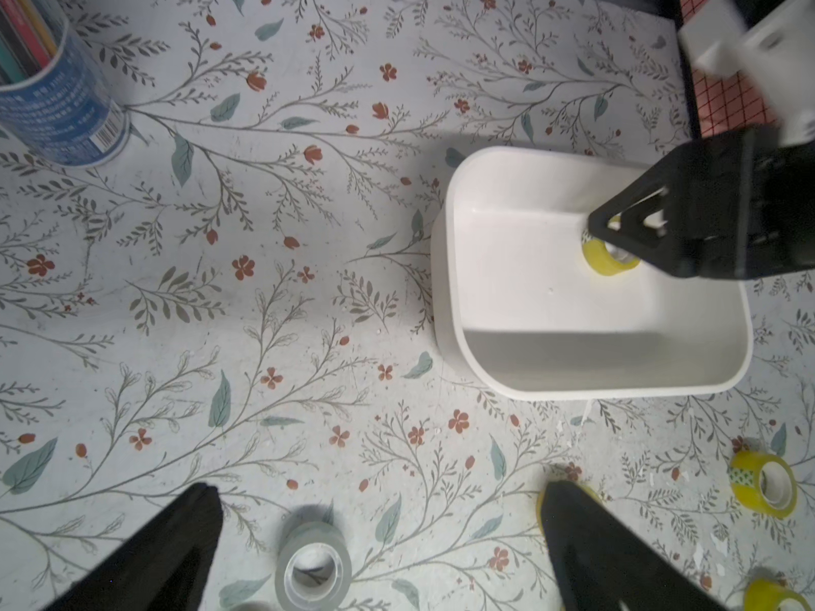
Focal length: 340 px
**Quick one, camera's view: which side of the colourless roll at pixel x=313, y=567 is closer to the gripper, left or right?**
Right.

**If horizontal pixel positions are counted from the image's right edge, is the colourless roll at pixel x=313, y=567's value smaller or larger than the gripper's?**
Larger.

